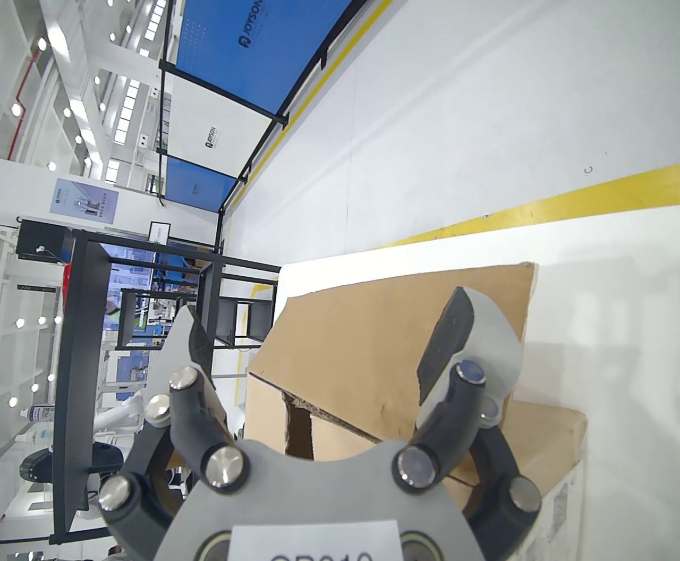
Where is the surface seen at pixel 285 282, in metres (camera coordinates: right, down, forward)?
(-0.122, 0.018, 0.702)

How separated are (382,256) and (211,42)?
254.8 cm

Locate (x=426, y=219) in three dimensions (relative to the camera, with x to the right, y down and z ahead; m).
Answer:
(0.406, -0.241, 1.069)

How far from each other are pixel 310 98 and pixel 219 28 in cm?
83.8

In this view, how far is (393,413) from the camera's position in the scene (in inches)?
5.21

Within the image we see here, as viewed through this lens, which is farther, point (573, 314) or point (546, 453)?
point (573, 314)

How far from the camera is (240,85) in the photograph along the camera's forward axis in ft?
7.362

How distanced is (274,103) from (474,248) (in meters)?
2.782

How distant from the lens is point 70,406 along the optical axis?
23.61 inches

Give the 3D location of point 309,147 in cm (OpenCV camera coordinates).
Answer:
(-16.9, -107.5, 211.4)

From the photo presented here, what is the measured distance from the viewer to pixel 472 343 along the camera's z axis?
77mm

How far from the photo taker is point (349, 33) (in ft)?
5.989

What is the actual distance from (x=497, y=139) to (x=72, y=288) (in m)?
1.350

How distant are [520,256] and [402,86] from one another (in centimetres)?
147.0

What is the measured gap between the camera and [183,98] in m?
2.380

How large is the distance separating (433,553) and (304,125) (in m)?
2.656

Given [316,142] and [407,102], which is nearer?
[407,102]

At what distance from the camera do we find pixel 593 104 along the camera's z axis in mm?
625

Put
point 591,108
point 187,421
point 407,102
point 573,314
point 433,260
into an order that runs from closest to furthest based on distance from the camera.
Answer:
point 187,421 < point 573,314 < point 433,260 < point 591,108 < point 407,102

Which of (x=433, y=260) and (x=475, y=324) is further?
(x=433, y=260)

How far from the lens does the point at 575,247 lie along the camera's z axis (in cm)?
19.4

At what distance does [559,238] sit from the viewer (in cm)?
20.5

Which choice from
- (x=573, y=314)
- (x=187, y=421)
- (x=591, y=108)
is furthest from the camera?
(x=591, y=108)
